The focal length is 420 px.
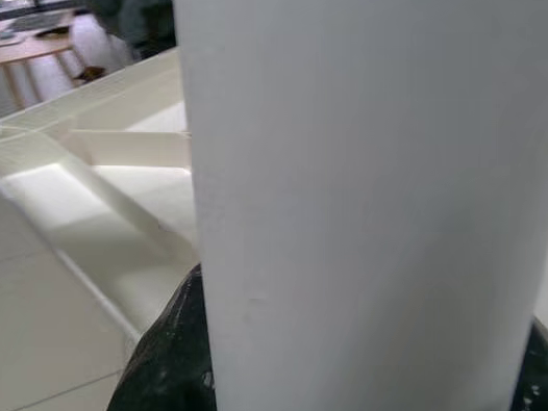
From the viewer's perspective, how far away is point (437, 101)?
0.163 ft

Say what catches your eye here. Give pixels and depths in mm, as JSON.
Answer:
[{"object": "leg", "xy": [375, 173], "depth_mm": 53}]

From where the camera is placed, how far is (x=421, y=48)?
4.8 cm

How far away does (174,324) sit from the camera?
66 millimetres

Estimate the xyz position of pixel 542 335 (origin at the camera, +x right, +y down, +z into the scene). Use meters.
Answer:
(0.042, 0.020, 0.064)

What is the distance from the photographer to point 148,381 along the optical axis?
2.33 inches

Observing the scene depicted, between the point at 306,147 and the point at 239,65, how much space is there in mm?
14

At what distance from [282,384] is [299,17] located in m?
0.046

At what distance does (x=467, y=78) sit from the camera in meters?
0.049

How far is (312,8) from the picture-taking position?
4.8cm

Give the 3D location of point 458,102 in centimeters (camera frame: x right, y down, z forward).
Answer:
(2.2, -1.2, 5.0)

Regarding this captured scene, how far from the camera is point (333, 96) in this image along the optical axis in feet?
0.165

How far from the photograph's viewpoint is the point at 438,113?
0.164ft
